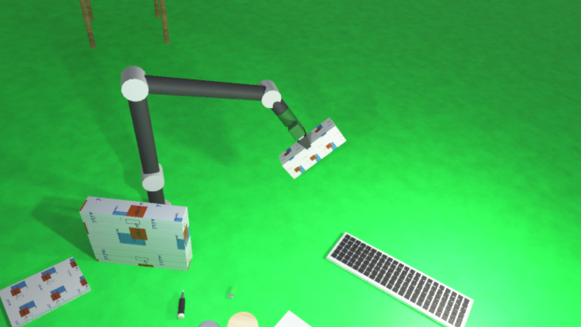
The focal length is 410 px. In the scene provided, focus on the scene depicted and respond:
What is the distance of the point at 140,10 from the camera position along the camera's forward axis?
8.753 feet

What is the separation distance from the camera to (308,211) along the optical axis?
1442 mm

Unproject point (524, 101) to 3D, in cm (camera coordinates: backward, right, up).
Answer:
(-221.3, 126.0, 33.1)

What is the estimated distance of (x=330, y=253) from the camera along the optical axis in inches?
50.78

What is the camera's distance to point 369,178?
5.283 feet

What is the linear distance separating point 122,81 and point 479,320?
1173 mm

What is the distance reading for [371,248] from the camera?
1318 mm

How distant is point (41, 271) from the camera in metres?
1.150

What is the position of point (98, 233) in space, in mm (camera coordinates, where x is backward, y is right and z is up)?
(-1125, -525, -192)

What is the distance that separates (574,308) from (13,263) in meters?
1.665

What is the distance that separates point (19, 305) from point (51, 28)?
183.0cm

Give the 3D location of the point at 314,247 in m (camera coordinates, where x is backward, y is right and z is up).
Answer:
(-1.322, 0.078, -0.271)

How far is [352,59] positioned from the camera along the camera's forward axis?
241.9cm

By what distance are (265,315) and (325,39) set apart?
1924 mm

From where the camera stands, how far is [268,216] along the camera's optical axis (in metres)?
1.407

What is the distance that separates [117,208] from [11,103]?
106.5cm

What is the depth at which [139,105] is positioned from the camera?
1077 mm

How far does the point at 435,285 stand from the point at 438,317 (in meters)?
0.106
